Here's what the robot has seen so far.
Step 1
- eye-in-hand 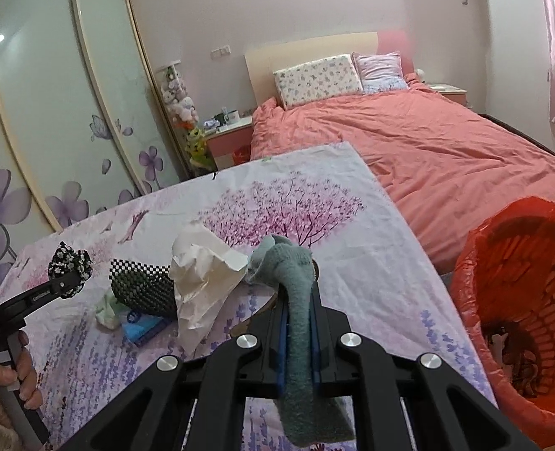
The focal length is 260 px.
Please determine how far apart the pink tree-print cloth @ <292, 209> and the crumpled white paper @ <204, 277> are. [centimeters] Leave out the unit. 16.9
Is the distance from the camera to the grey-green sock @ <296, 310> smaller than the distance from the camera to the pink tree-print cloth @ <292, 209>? Yes
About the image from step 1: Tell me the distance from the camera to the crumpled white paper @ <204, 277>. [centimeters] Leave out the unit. 21.1
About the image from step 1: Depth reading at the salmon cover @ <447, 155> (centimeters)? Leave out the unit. 85.2
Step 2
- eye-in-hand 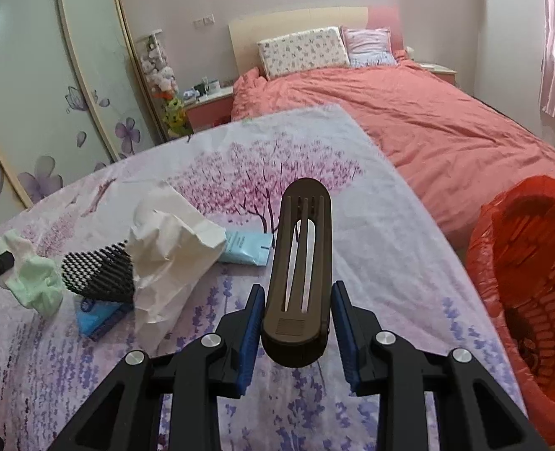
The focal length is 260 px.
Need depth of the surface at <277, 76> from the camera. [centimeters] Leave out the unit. 170.3
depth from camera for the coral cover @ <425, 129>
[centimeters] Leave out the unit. 83.7
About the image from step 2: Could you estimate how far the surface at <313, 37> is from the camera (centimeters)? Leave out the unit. 162.0
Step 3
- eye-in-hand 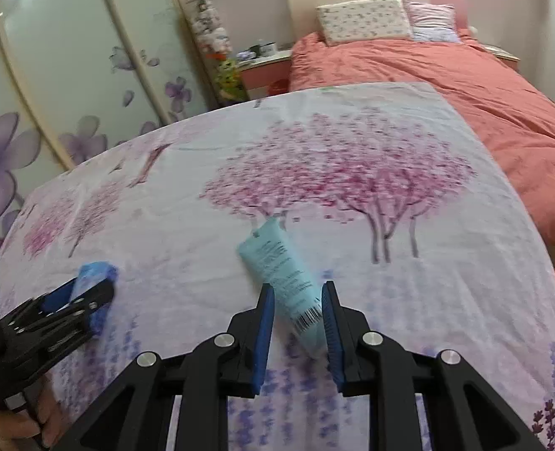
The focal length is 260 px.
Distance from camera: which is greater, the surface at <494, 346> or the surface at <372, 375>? surface at <494, 346>
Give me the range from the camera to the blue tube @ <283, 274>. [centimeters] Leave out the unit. 15.3
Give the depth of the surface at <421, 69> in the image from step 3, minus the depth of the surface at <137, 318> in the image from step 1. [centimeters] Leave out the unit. 74.9
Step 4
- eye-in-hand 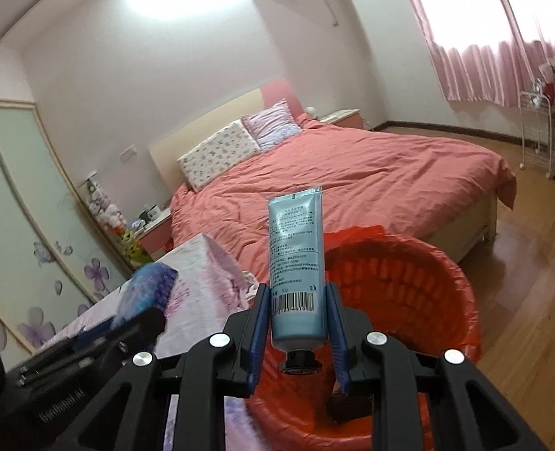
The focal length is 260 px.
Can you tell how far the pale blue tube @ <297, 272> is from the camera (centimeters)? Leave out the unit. 11.6
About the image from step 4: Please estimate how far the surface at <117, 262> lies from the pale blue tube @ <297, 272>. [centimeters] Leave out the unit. 271.5
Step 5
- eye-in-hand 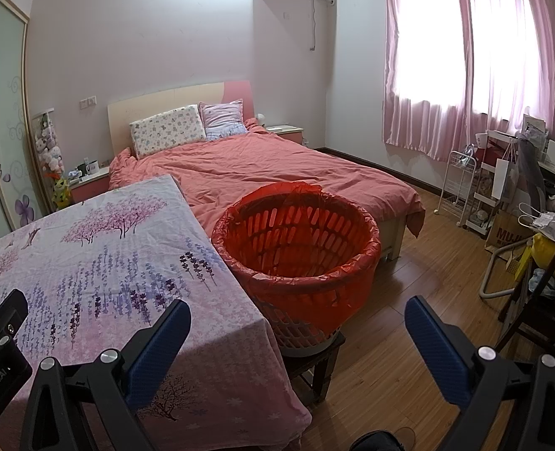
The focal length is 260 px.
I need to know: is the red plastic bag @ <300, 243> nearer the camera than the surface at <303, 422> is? No
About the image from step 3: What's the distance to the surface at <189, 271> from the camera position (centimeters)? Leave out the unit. 19.6
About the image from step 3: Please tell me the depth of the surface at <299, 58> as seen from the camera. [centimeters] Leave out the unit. 137.2
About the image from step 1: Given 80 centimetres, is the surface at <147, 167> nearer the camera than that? No
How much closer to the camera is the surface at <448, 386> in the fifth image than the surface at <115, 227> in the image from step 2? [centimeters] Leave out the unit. 22.2
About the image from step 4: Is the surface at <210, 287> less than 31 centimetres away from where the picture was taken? No
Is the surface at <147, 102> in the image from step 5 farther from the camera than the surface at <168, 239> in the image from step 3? Yes
